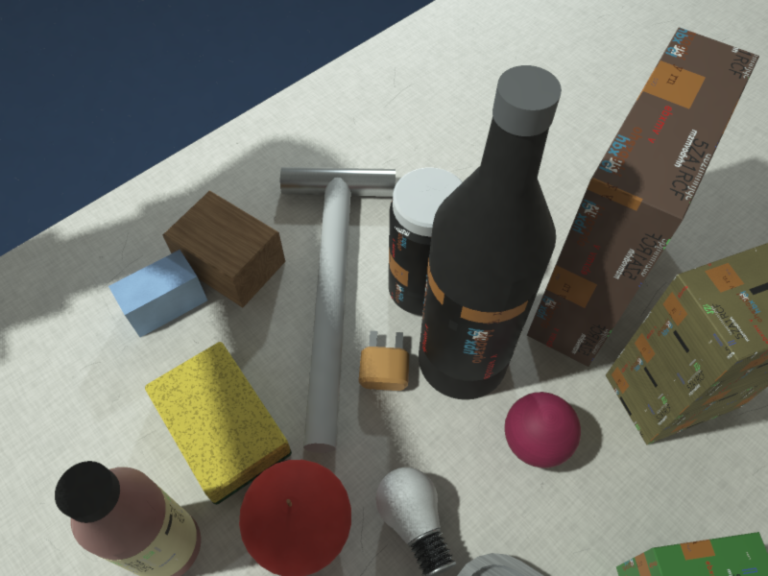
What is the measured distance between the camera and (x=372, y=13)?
1888 mm

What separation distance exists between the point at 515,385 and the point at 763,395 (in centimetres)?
20.6

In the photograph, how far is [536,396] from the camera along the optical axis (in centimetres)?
50.6

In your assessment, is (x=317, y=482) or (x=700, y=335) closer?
(x=700, y=335)

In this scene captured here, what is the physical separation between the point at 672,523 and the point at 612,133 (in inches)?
15.54

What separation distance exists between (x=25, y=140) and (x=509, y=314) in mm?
1583

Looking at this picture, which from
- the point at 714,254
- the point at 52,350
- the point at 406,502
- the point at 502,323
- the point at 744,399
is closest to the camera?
the point at 502,323

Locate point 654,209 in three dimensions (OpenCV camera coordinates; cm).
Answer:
(15.9, -4.6, 39.8)

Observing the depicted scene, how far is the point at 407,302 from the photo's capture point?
1.899 ft

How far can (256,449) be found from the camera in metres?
0.506

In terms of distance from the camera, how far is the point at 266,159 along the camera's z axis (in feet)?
2.260

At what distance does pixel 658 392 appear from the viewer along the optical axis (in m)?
0.496

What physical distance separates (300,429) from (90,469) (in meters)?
0.201

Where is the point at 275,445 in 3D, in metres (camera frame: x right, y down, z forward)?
(-0.082, 0.119, 0.507)

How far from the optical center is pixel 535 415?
0.493 metres

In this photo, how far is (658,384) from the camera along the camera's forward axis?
1.615 feet

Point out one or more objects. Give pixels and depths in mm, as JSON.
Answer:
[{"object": "box", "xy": [698, 348], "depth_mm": 432}, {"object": "bottle", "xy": [128, 519], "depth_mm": 382}]

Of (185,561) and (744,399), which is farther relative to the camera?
(744,399)
